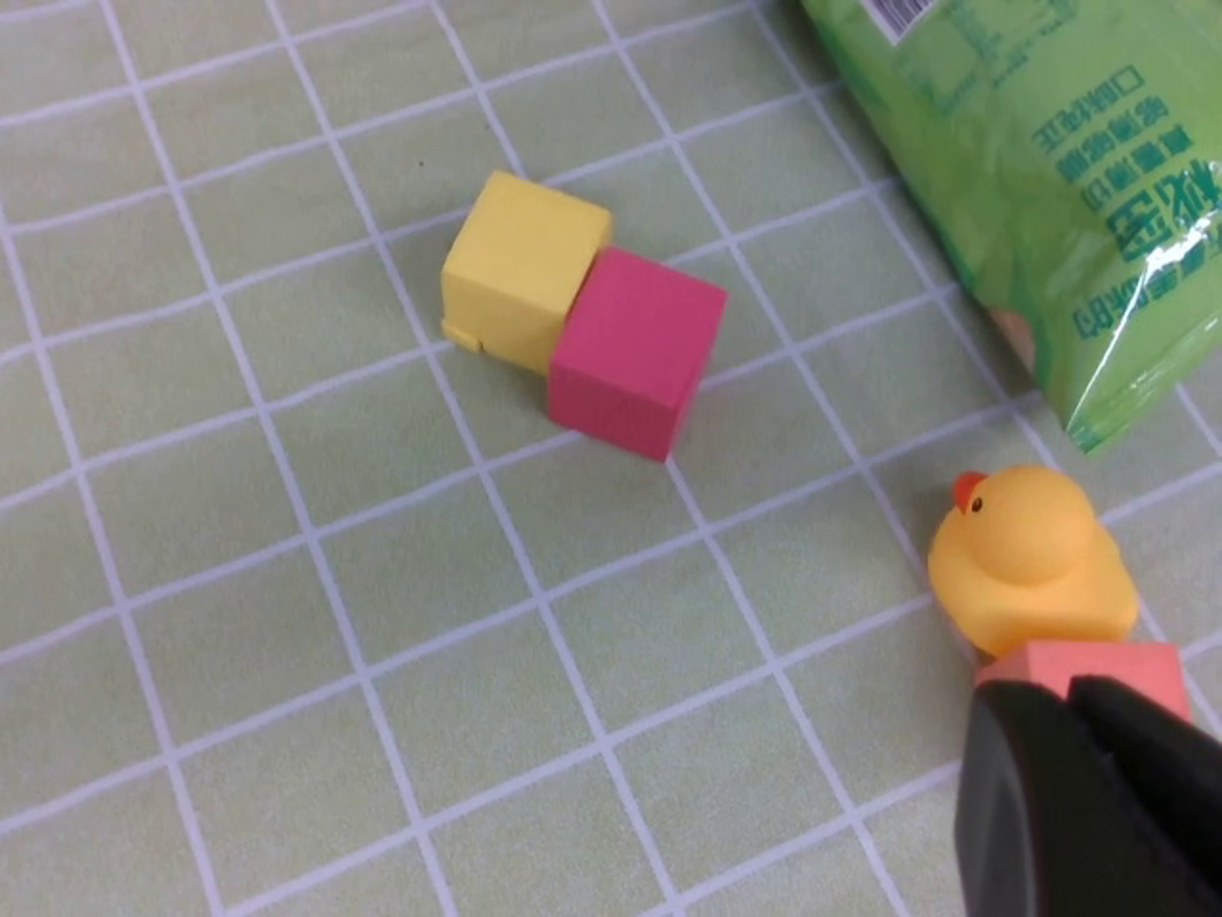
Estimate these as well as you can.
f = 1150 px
Query: I'd like to know the width of the pink cube near (638, 335). (Unit: mm) No need to be exact.
Result: 37
Query: So how far away from us is the green bag in this picture? (Unit: mm) No need to be exact.
Result: 310
